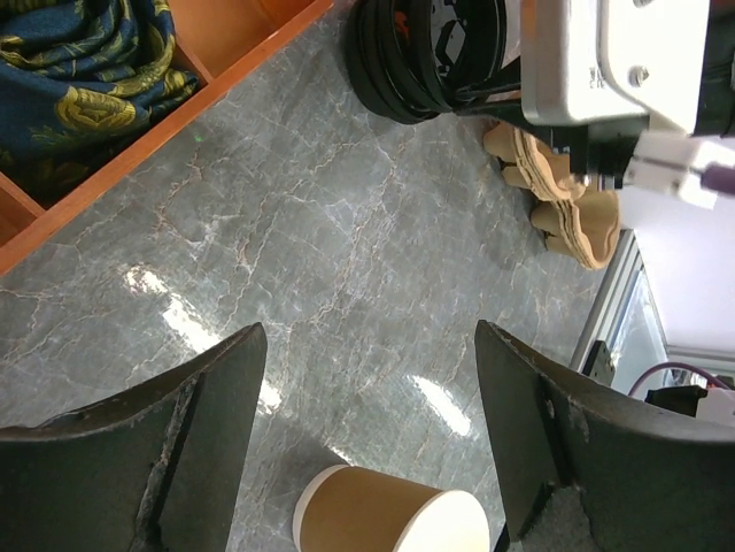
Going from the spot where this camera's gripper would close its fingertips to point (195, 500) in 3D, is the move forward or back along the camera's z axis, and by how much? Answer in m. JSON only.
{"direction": "back", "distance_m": 0.059}

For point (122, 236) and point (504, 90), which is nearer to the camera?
point (122, 236)

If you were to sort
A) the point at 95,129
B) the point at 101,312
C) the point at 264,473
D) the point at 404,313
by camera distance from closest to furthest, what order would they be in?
the point at 95,129 < the point at 101,312 < the point at 264,473 < the point at 404,313

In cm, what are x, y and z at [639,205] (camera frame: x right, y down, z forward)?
(39.1, -10.7, 66.0)

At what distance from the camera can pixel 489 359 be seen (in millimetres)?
130

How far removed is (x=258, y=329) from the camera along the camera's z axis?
142mm

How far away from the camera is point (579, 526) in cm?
7.5

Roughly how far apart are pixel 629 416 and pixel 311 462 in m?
0.25

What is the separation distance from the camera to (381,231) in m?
0.33

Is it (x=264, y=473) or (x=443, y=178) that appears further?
(x=443, y=178)

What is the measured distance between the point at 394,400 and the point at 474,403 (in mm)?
106

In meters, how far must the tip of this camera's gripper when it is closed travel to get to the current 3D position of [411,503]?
0.13

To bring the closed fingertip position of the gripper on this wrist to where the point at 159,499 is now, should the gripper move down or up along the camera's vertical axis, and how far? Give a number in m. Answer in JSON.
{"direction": "down", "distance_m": 0.019}

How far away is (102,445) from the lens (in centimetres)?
6.0

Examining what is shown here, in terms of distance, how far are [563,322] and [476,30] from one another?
0.36m

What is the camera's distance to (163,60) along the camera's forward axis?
6.53 inches

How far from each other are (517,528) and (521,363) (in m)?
0.04

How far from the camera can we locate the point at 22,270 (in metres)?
0.18

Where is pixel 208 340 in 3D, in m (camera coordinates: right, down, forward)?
(-0.088, 0.034, 0.238)

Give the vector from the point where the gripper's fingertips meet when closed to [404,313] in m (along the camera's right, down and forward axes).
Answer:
(0.025, 0.008, 0.193)

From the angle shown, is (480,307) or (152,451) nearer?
(152,451)

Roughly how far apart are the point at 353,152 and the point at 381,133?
3.3 cm

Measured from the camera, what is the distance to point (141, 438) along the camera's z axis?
0.230 feet

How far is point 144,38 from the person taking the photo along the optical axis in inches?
6.64

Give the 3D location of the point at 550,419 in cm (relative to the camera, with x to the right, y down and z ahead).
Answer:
(3.4, 2.7, 8.6)

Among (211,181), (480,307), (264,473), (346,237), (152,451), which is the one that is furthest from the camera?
(480,307)
